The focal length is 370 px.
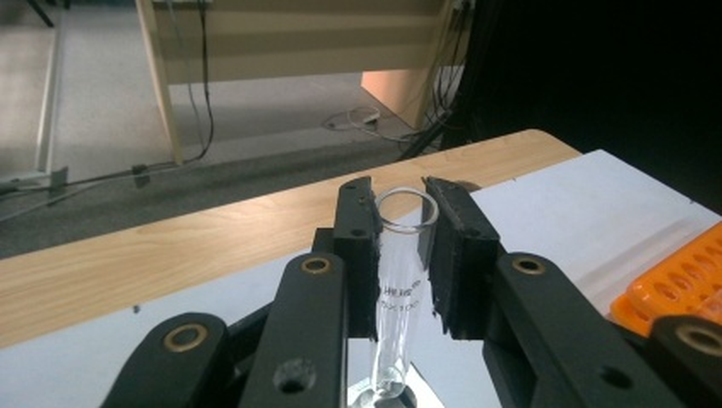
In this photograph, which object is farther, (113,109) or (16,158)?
(113,109)

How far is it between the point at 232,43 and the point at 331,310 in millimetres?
1435

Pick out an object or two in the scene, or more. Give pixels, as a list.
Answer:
- glass test tube (395,289)

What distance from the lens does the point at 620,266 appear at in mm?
348

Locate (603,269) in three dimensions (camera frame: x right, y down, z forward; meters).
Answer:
(0.226, 0.061, 0.342)

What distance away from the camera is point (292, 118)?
1892 millimetres

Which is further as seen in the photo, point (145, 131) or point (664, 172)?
point (145, 131)

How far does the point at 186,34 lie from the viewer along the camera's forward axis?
120.1 cm

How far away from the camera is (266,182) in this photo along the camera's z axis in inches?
57.73

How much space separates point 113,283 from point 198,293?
0.078 meters

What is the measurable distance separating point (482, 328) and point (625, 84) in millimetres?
1230

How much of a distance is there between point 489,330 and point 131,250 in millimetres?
320

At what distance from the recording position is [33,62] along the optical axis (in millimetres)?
2028

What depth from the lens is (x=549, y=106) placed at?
1242mm

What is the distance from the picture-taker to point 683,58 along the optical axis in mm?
889

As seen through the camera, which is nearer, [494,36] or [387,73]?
[494,36]

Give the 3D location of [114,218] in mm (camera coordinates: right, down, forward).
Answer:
(-820, 48, 1224)

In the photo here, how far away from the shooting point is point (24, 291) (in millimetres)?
270
